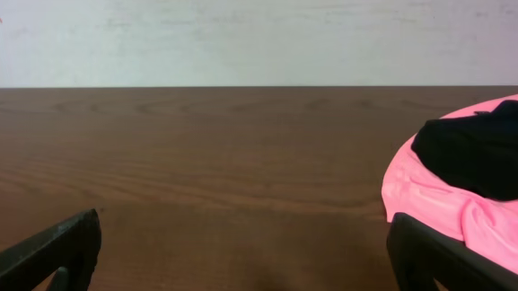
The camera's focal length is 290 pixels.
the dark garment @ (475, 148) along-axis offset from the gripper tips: 9.6 inches
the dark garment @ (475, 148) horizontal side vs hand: right
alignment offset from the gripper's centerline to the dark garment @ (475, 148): right by 11.2 inches; down by 4.0 inches
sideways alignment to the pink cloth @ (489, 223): right by 9.5 inches
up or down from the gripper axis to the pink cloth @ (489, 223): down
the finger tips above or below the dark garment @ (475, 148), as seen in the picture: below
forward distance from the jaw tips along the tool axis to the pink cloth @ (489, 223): 5.9 inches
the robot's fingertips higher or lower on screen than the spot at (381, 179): lower
